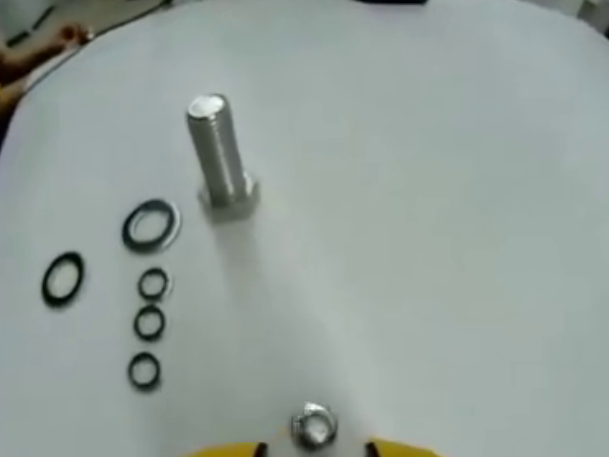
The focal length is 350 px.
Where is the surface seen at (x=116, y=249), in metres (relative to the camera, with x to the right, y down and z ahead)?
(-0.106, 0.008, 0.177)

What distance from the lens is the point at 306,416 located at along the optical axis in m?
0.129

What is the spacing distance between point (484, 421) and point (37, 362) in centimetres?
23.3

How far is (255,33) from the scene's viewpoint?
1.029ft

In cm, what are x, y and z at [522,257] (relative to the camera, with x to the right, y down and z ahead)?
(12.7, 1.2, 17.5)

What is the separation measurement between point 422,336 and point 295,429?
72 millimetres

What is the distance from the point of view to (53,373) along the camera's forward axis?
136mm

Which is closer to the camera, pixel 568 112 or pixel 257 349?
pixel 257 349

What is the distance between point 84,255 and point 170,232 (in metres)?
0.056

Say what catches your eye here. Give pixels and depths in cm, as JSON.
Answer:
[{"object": "small upright bolt", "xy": [315, 426], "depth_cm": 12.7}, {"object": "large upright bolt", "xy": [216, 152], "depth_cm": 15.0}]

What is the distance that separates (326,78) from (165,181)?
0.489 feet

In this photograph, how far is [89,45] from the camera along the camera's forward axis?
0.348 meters

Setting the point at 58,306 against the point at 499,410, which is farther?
the point at 58,306

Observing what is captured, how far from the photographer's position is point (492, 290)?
16.3 centimetres

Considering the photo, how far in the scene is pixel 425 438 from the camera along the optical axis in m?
0.125

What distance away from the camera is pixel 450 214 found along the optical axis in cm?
18.9

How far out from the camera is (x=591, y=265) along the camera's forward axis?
173mm
